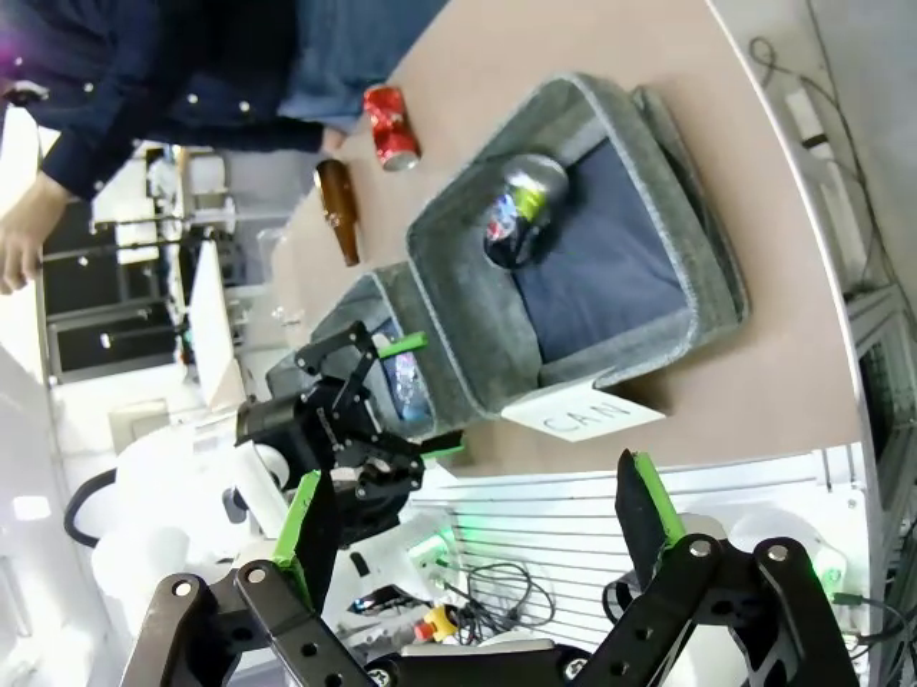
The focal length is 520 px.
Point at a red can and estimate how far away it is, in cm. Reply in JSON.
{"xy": [383, 100], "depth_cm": 67.5}
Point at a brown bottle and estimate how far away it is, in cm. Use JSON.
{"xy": [333, 178], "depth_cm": 84.4}
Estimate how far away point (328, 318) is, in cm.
77.6
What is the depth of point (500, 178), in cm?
49.1
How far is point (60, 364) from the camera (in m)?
4.807
